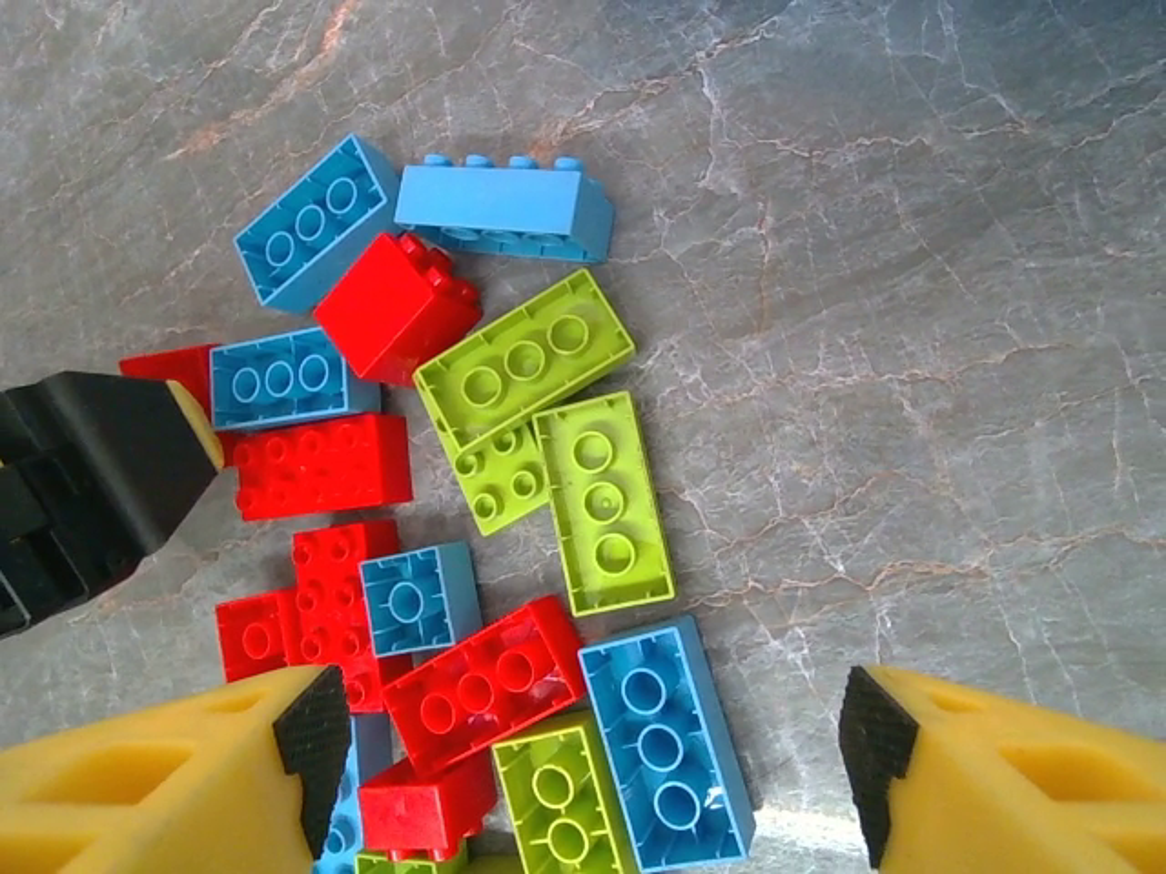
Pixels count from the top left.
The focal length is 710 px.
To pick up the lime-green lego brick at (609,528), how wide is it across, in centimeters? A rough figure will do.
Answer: approximately 3 cm
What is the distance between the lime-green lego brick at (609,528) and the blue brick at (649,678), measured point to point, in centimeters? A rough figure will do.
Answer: approximately 5 cm
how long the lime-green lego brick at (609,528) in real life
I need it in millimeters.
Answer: approximately 64 mm
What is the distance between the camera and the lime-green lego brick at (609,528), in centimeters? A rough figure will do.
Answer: approximately 22 cm
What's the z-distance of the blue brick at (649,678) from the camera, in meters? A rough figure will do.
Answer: approximately 0.21 m
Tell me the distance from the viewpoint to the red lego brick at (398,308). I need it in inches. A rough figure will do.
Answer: approximately 9 in
